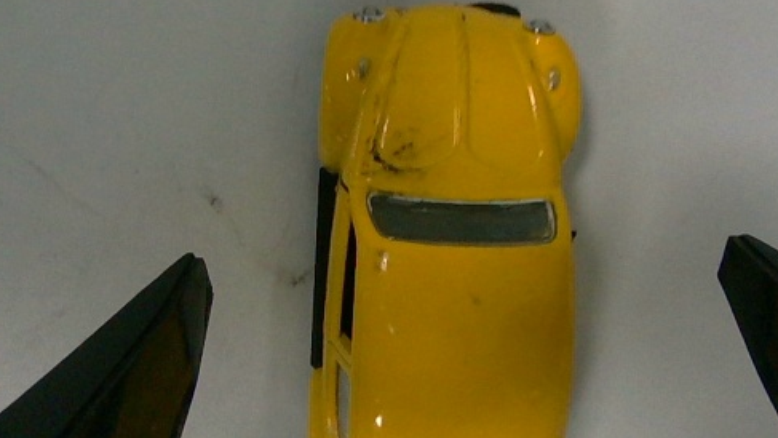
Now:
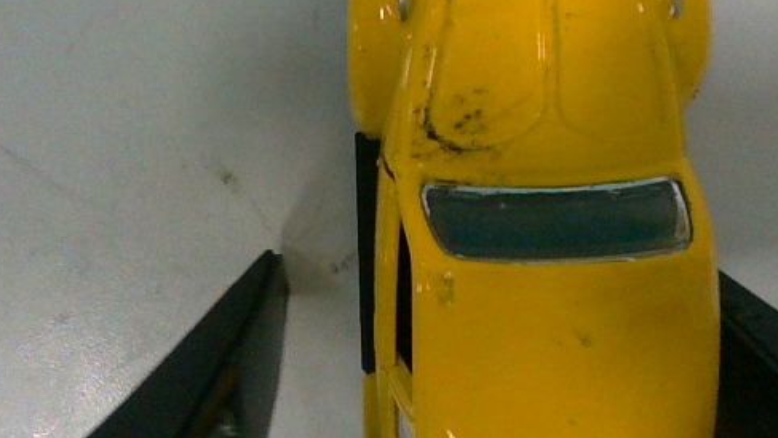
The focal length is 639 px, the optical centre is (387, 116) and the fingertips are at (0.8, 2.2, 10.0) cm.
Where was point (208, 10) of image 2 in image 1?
[212, 70]
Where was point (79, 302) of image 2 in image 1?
[76, 300]
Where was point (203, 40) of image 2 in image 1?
[206, 92]
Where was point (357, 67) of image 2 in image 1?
[325, 116]
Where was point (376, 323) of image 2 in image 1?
[326, 312]
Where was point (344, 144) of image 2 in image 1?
[309, 179]
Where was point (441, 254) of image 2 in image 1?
[379, 237]
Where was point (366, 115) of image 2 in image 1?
[329, 152]
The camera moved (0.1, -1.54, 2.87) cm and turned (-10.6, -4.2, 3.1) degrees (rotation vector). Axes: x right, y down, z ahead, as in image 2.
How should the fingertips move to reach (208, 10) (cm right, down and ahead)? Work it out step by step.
In image 1: (212, 70)
Lens distortion: small
With the camera's turn undone = (212, 70) rotated by (10.6, 4.2, -3.1) degrees = (252, -41)
Shift in y = -41 - 10 = -51 px
Pixels from centre = -41 - 116 = -157 px
Depth = (focal length × move down - pixels from centre × move ahead) / shift = (639 × (-1.54) - (-157) × 2.87) / (-51) = (-984.06 - (-450.59)) / (-51) = -533.47 / (-51) = 10.5 cm
Right of the camera = (x - centre x) × depth / focal length = (208 - 387) × 10.5 / 639 = -2.9 cm
Down from the camera = (y - centre y) × depth / focal length = (10 - 116) × 10.5 / 639 = -1.7 cm
From the fingertips = (right, down, depth) - fingertips = (-2.9, -1.7, 10.5) - (0.8, 2.2, 10.0) = (-3.7, -3.9, 0.5) cm
Would the fingertips close on that exact spot? no
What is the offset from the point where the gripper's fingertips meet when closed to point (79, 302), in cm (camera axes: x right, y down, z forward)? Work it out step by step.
In image 1: (76, 300)
Lens distortion: small
With the camera's turn undone = (76, 300) rotated by (10.6, 4.2, -3.1) degrees = (149, 188)
Shift in y = 188 - 302 = -114 px
Pixels from centre = 188 - 116 = 72 px
Depth = (focal length × move down - pixels from centre × move ahead) / shift = (639 × (-1.54) - 72 × 2.87) / (-114) = (-984.06 - 206.64) / (-114) = -1190.7 / (-114) = 10.4 cm
Right of the camera = (x - centre x) × depth / focal length = (79 - 387) × 10.4 / 639 = -5.0 cm
Down from the camera = (y - centre y) × depth / focal length = (302 - 116) × 10.4 / 639 = 3.0 cm
From the fingertips = (right, down, depth) - fingertips = (-5.0, 3.0, 10.4) - (0.8, 2.2, 10.0) = (-5.8, 0.8, 0.4) cm
Would the fingertips close on that exact spot? no
